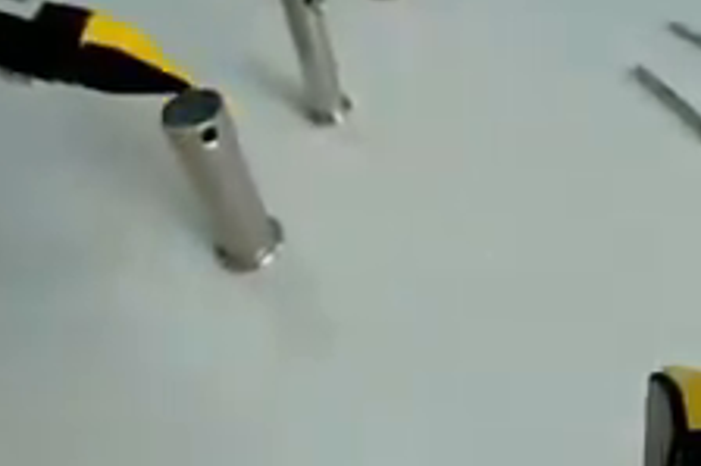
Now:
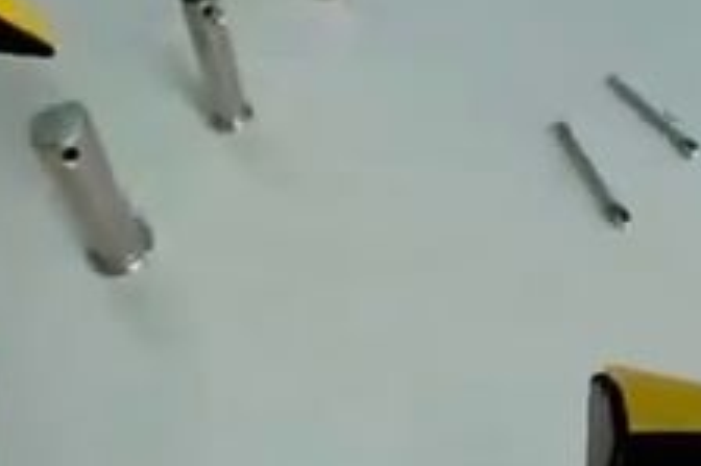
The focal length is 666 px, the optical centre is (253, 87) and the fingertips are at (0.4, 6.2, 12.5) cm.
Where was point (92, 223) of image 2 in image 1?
[222, 216]
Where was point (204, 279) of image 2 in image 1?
[336, 261]
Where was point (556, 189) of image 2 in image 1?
[649, 121]
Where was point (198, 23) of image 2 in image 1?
[297, 14]
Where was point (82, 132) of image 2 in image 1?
[219, 116]
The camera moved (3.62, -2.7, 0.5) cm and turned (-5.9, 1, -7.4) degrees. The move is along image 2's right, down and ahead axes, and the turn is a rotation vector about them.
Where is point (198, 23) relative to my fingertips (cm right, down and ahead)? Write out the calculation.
Match in image 1: (297, 14)
Lens distortion: small
With the camera's turn undone = (297, 14) rotated by (5.9, -1, 7.4) degrees = (300, -50)
Parallax in x = 300 − 198 = 102 px
Pixels from centre = 300 − 253 = 47 px
Depth = (focal length × move right − pixels from centre × move ahead) / parallax = (666 × 3.62 − 47 × 0.5) / 102 = (2410.92 − 23.5) / 102 = 2387.42 / 102 = 23.4 cm
Right of the camera = (x − centre x) × depth / focal length = (198 − 253) × 23.4 / 666 = -1.9 cm
Down from the camera = (y − centre y) × depth / focal length = (23 − 87) × 23.4 / 666 = -2.2 cm
Offset = (right, down, depth) − fingertips = (-1.9, -2.2, 23.4) − (0.4, 6.2, 12.5) = (-2.3, -8.4, 10.9) cm
If I closed now, would that point be between the fingertips? no
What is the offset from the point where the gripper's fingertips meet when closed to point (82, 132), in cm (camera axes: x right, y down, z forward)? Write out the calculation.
Match in image 1: (219, 116)
Lens distortion: small
With the camera's turn undone = (219, 116) rotated by (5.9, -1, 7.4) degrees = (208, 42)
Parallax in x = 208 − 82 = 126 px
Pixels from centre = 208 − 253 = -45 px
Depth = (focal length × move right − pixels from centre × move ahead) / parallax = (666 × 3.62 − (-45) × 0.5) / 126 = (2410.92 − (-22.5)) / 126 = 2433.42 / 126 = 19.3 cm
Right of the camera = (x − centre x) × depth / focal length = (82 − 253) × 19.3 / 666 = -5.0 cm
Down from the camera = (y − centre y) × depth / focal length = (132 − 87) × 19.3 / 666 = 1.3 cm
Offset = (right, down, depth) − fingertips = (-5.0, 1.3, 19.3) − (0.4, 6.2, 12.5) = (-5.4, -4.9, 6.8) cm
If I closed now, would that point be between the fingertips? no
